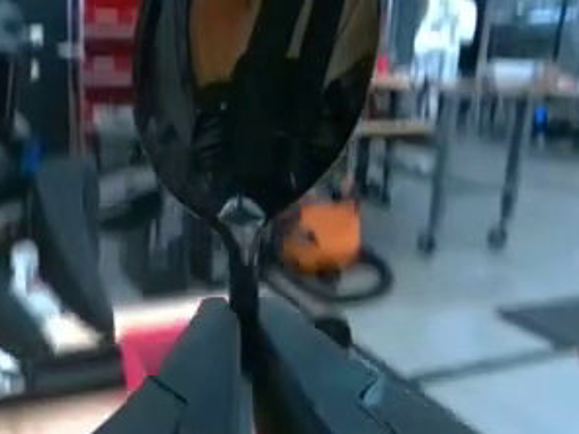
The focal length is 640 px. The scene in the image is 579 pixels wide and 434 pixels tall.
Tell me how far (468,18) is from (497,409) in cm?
198.7

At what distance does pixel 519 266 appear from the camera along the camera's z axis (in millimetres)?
3570

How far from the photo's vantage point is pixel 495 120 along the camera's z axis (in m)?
5.45

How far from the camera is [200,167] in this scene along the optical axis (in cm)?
10.7

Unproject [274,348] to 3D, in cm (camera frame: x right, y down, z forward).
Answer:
(-0.2, 1.7, 8.4)

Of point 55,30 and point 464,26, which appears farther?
point 55,30

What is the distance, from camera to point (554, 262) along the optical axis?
3648 mm

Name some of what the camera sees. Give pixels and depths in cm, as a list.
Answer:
- blue-handled spoon (257,26): 10.2 cm

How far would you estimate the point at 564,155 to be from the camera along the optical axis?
6.42 m

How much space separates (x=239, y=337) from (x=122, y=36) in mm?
3963

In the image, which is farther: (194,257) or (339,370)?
(194,257)

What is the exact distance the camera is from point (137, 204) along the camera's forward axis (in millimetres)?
295

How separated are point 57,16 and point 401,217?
100.31 inches

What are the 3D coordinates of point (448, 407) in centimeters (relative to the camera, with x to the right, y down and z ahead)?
(50.7, 62.6, 218.0)

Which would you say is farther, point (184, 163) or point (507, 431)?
point (507, 431)

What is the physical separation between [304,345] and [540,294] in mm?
3353

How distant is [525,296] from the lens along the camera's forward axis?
124.83 inches

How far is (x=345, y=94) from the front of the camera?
0.354ft
